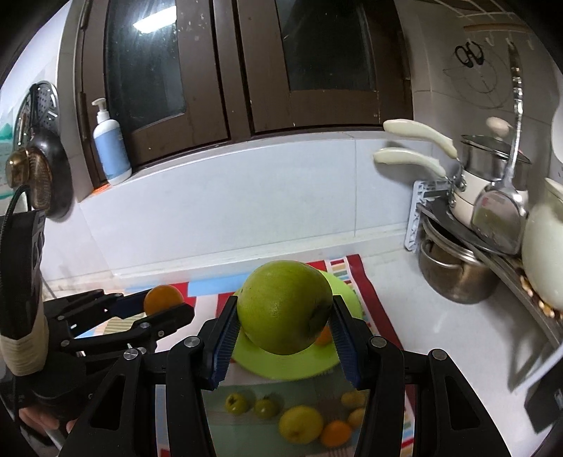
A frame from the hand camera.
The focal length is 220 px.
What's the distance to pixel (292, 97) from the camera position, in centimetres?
Pixel (292, 97) sits about 33.9 cm away.
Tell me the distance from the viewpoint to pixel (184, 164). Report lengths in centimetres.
Around 32.4 cm.
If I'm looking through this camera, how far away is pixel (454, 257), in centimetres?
It's 26.7 cm away.
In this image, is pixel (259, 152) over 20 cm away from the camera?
yes
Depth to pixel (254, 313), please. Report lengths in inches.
It's 3.7 in away.
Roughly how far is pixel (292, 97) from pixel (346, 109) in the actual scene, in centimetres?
~10.9 cm
